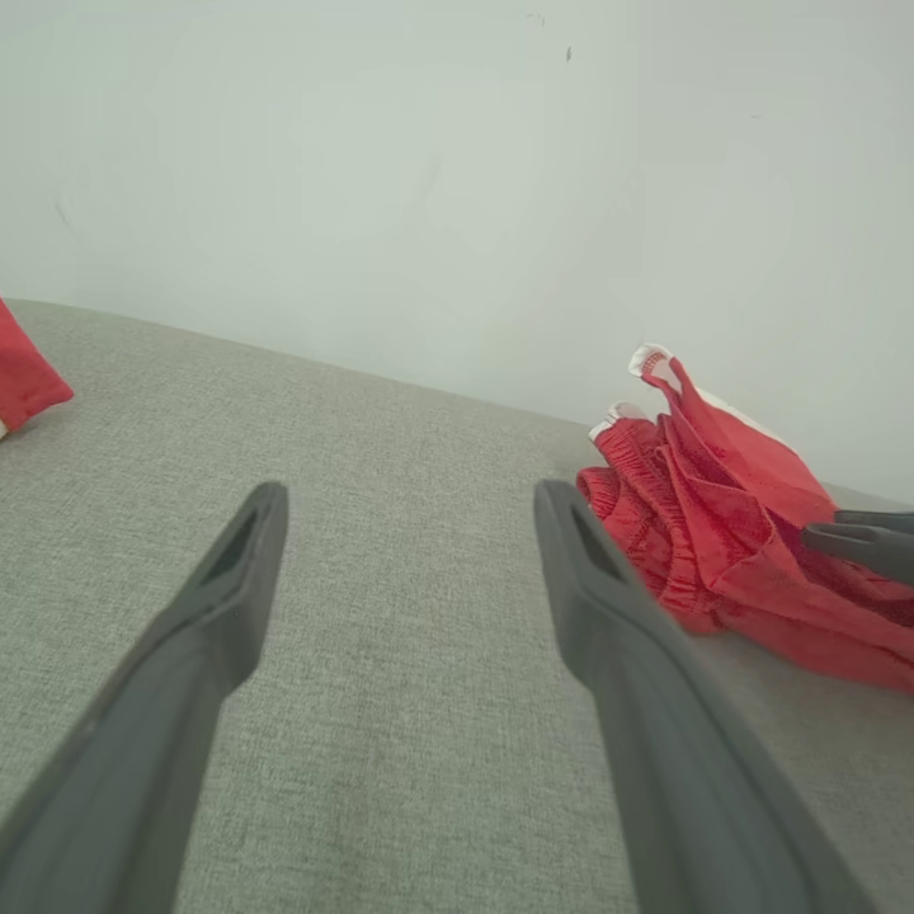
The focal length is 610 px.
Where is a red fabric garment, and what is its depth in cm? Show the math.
Position in the image: (703, 496)
Edges: (610, 425), (912, 693)
Apparent span = √((912 - 610)² + (693 - 425)²) = 404 px
True span ≈ 18.0 cm
Depth = focal length · true span / apparent span = 610 · 18.0 / 404 = 27.2 cm
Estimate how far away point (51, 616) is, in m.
0.211
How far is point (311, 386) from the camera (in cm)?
40.5
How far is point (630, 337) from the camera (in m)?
0.592
